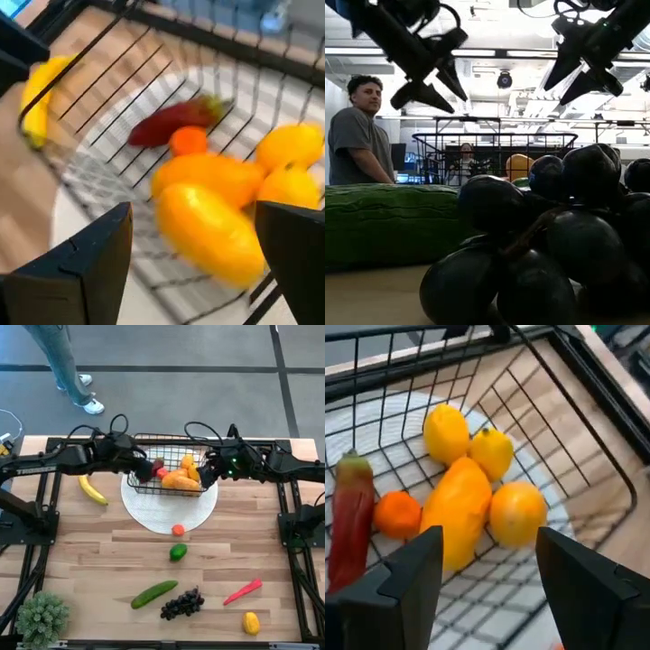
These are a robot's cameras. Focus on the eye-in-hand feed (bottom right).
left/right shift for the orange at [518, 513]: 3.5 cm to the right
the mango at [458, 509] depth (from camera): 26.3 cm
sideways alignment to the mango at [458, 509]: 2.0 cm to the left
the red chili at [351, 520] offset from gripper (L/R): 10.4 cm to the left
